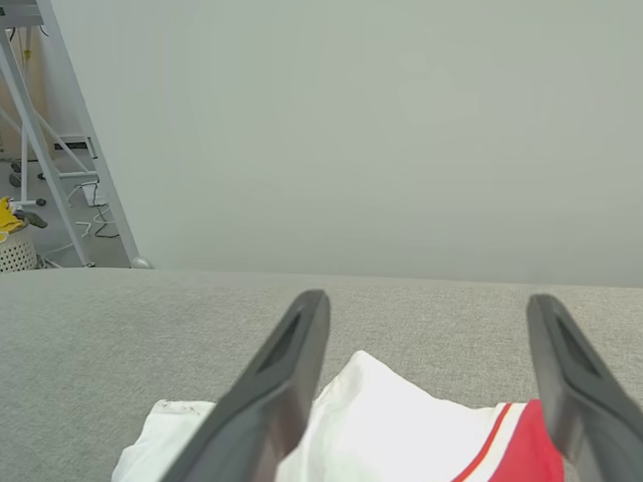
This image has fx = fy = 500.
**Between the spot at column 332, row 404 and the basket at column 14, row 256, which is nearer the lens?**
The spot at column 332, row 404

